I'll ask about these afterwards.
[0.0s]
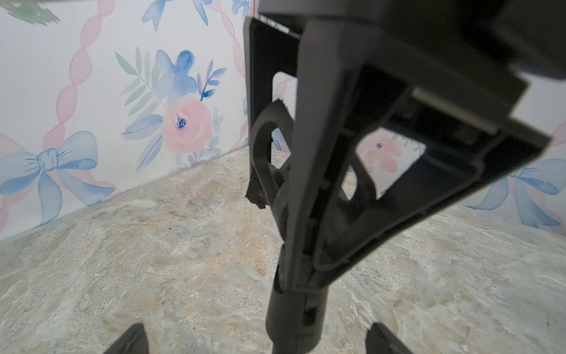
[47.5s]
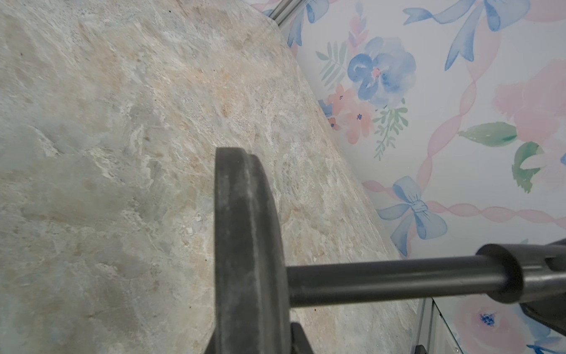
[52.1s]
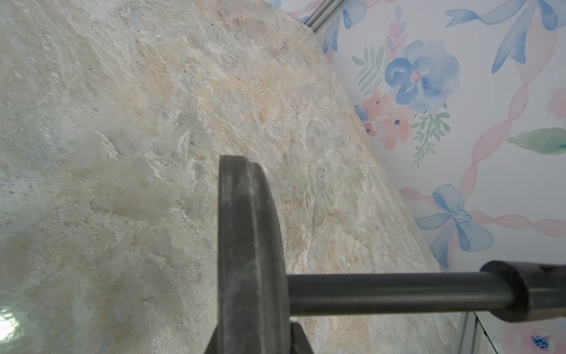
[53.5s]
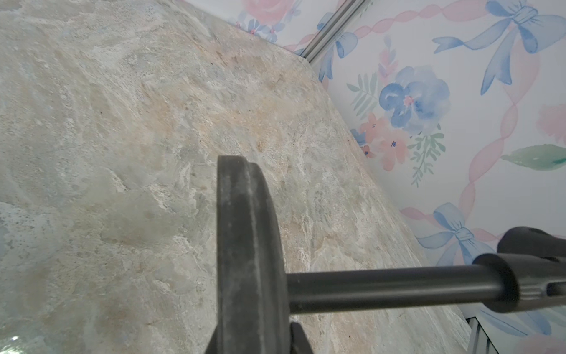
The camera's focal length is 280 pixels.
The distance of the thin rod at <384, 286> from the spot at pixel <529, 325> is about 67.1cm.
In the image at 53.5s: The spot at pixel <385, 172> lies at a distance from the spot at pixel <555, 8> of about 40.2cm.
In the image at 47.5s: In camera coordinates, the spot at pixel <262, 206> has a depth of 8.5cm.
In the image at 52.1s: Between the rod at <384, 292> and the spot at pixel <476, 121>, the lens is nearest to the rod at <384, 292>.
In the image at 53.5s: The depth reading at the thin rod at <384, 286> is 12.8cm.
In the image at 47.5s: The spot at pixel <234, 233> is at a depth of 7.7cm.
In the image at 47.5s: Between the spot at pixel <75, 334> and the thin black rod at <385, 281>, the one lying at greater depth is the spot at pixel <75, 334>.
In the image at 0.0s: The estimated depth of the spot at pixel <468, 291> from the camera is 36.3cm.
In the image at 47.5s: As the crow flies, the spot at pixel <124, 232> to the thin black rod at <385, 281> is 18.0cm.
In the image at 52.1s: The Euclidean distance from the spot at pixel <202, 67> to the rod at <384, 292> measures 31.7cm.
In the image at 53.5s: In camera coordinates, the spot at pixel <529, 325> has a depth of 59.0cm.
